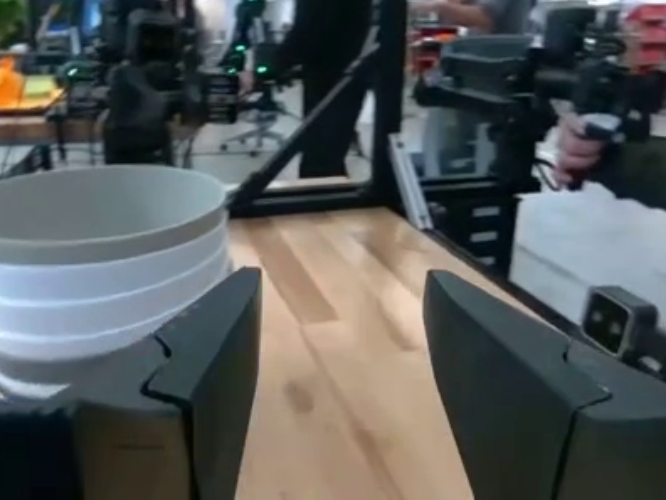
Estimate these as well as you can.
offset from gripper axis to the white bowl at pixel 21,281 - left 14.8 cm / down 7.1 cm
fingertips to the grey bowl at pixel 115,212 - 31.8 cm
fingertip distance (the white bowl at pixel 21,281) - 21.4 cm
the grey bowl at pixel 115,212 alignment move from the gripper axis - left 14.6 cm / down 8.6 cm
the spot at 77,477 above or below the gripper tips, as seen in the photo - below
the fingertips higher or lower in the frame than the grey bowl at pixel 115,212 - lower
